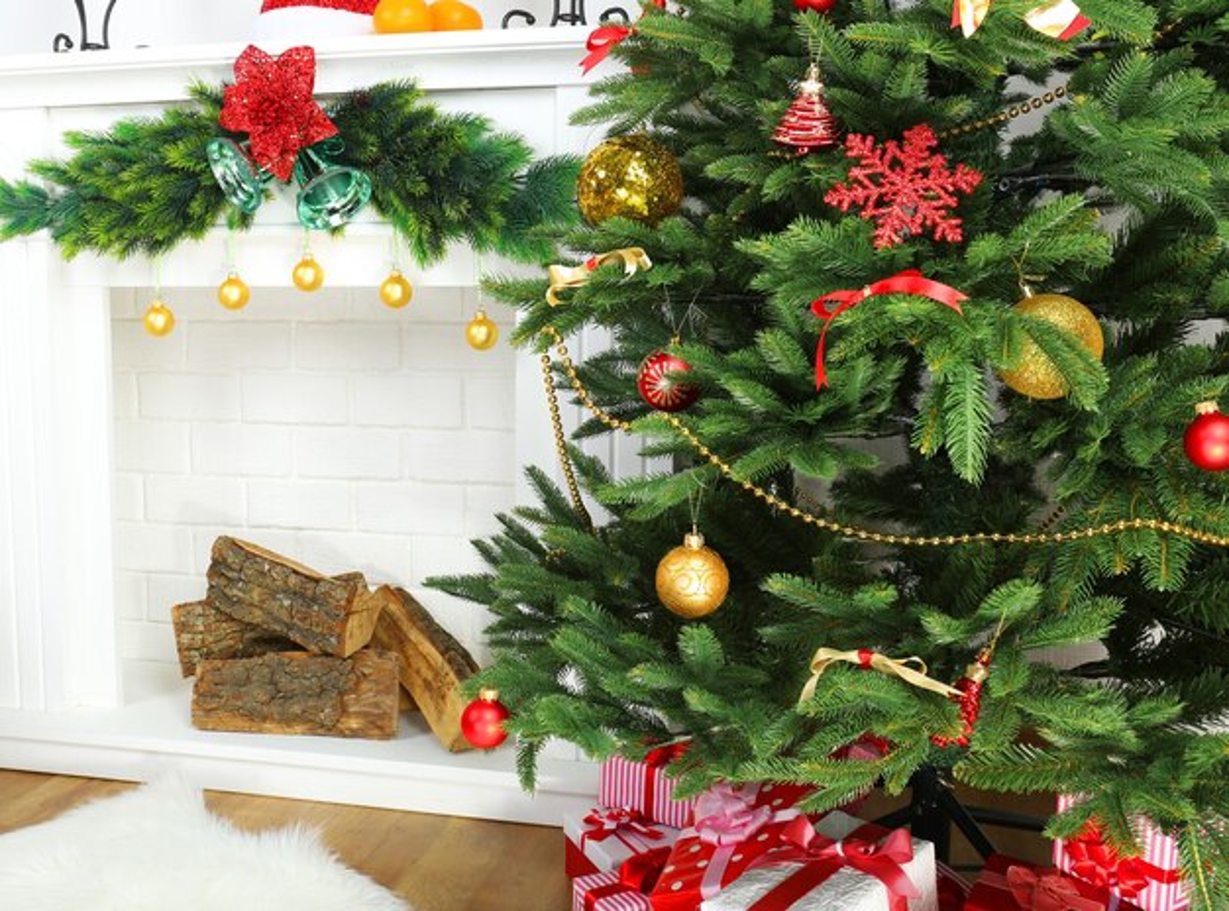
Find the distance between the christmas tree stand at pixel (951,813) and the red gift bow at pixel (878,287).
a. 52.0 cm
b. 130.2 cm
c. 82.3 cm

c

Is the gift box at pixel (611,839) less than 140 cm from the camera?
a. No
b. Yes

a

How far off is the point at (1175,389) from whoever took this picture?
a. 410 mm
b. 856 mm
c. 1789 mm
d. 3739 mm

c

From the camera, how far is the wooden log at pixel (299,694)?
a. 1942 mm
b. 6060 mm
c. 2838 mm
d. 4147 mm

c

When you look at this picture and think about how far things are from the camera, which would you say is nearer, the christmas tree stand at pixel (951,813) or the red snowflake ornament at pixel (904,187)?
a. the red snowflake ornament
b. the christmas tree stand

a

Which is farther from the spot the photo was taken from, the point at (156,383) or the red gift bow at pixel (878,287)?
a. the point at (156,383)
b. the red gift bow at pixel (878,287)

a

